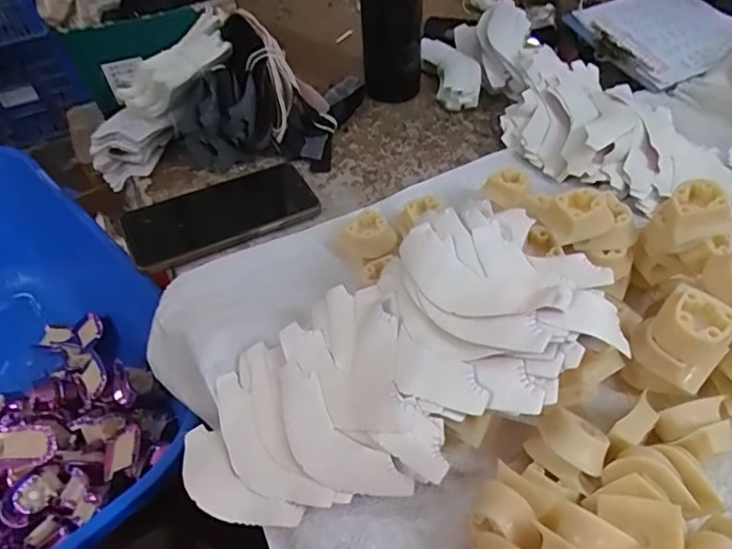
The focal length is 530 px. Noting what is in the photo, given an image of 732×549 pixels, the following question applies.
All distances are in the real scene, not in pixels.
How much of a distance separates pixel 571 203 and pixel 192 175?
1.176 feet

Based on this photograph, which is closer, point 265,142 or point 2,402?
point 265,142

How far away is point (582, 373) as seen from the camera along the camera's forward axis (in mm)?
295

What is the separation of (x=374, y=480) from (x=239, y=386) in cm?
12.6

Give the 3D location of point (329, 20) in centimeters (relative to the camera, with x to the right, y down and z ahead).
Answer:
(-5.4, -39.1, 84.7)

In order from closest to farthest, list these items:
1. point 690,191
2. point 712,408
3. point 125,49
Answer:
1. point 712,408
2. point 690,191
3. point 125,49

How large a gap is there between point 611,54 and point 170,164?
1.622ft

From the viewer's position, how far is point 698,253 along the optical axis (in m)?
0.35

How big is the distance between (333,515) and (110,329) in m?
0.44

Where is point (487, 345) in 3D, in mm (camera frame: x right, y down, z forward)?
(66, 39, 281)

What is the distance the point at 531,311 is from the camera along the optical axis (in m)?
0.28

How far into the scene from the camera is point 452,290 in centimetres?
31.0

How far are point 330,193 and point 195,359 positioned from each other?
213 millimetres

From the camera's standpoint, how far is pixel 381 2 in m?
0.57

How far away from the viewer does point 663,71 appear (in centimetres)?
59.8

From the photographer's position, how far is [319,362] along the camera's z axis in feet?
1.10

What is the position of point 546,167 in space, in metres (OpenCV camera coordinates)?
(0.174, -0.102, 0.505)

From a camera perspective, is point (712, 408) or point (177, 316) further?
point (177, 316)

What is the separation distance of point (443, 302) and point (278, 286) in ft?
0.54

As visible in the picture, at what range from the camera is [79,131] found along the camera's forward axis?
124.2 cm

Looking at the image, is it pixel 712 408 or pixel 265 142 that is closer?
pixel 712 408

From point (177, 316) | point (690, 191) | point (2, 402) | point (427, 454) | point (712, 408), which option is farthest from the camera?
point (2, 402)

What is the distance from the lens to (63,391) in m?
0.60
